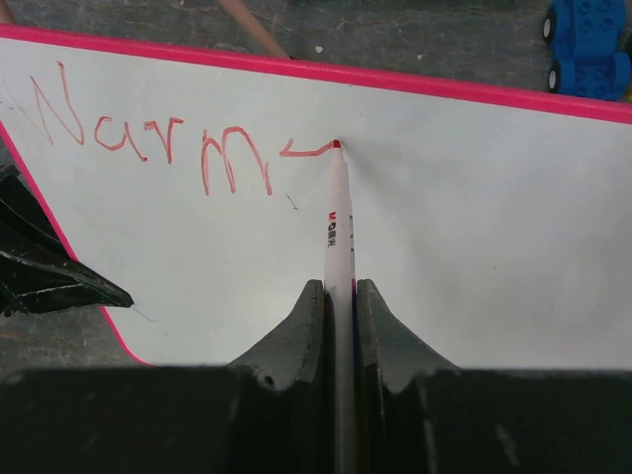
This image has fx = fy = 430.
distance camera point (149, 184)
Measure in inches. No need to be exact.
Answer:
10 inches
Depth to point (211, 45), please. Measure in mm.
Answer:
448 millimeters
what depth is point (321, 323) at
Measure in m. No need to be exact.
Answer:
0.10 meters
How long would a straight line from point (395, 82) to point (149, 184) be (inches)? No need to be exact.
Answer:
6 inches
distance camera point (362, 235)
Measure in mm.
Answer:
221 millimeters
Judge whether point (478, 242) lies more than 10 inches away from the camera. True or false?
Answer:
False
